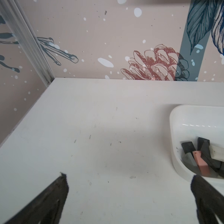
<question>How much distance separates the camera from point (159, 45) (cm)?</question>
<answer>42.5 cm</answer>
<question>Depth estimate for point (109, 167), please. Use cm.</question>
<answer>29.7 cm</answer>
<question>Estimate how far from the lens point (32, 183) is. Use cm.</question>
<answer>30.7 cm</answer>
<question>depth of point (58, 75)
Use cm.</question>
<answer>60.4 cm</answer>
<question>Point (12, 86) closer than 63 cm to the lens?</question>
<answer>yes</answer>
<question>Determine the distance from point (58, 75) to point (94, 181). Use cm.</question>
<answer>47.9 cm</answer>
